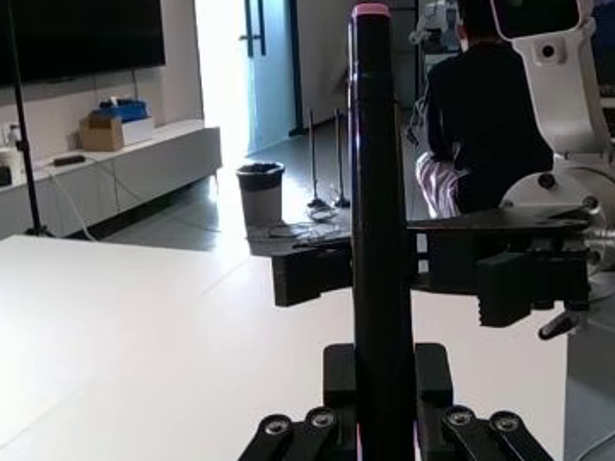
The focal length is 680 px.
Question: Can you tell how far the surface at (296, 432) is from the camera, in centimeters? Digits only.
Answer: 15.6

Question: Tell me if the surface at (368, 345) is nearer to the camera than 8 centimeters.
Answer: No.

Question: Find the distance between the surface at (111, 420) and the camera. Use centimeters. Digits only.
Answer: 67.3

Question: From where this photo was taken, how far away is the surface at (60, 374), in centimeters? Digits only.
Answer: 76.5

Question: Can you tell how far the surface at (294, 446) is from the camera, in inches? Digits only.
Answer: 6.0

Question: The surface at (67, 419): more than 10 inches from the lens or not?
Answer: Yes.

